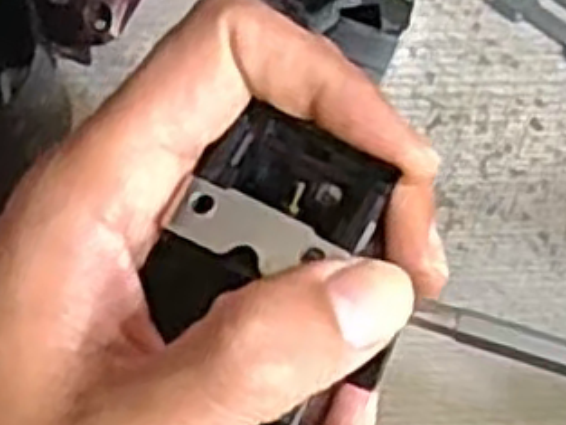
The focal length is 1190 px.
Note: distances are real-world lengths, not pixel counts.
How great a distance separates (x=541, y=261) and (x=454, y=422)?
0.049 m

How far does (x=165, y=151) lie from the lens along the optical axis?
0.233 metres

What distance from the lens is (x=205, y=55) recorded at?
23.3 cm

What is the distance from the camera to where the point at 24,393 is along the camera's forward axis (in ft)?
0.738

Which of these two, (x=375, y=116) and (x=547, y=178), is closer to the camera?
(x=375, y=116)

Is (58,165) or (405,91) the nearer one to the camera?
(58,165)

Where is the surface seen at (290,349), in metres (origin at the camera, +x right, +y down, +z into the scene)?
(0.001, 0.024, 0.208)

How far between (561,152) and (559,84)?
21mm

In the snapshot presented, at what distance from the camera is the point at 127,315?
23.2 cm

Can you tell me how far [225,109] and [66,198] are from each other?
0.036m

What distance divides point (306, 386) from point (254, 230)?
0.035m

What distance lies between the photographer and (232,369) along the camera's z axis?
205 millimetres

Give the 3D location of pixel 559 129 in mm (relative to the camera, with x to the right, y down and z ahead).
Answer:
(76, -23, 325)

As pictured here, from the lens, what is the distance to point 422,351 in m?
0.302

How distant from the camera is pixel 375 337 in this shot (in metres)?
0.222

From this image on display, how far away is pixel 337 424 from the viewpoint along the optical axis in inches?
10.44

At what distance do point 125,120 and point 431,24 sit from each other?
135mm

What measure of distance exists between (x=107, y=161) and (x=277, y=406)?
5.7 centimetres

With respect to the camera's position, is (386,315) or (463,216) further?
(463,216)

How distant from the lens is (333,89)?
0.233 m

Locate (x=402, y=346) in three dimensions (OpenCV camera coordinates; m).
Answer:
(0.030, 0.034, 0.302)
